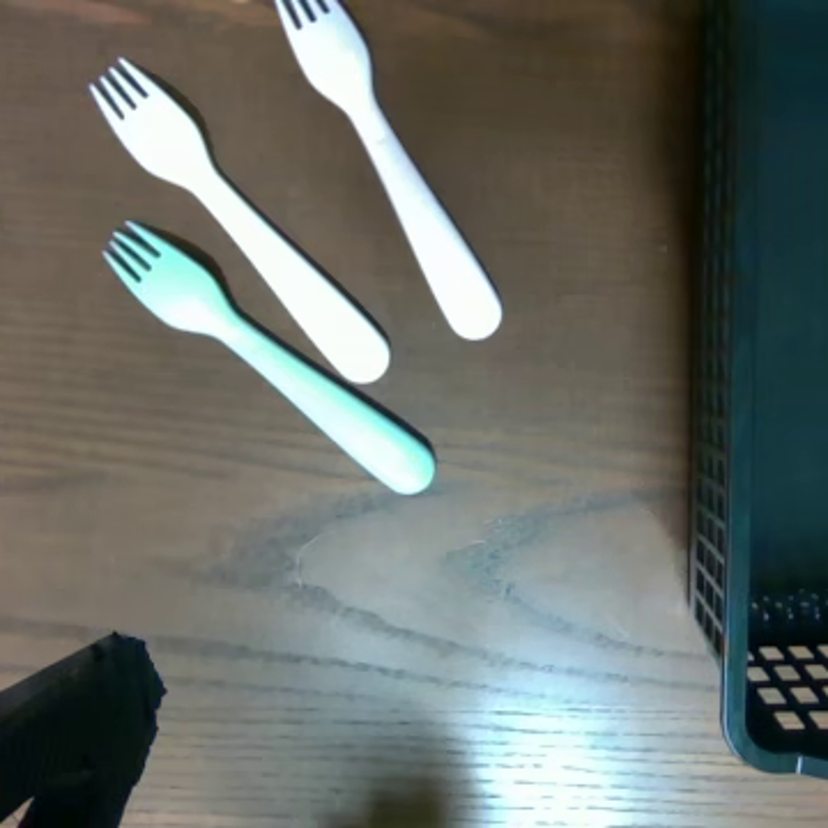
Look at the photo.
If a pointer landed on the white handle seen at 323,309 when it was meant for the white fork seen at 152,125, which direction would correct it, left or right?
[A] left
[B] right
A
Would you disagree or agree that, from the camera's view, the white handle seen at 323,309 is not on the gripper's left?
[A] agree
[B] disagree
B
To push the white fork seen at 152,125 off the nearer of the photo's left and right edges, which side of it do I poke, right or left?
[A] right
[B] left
A
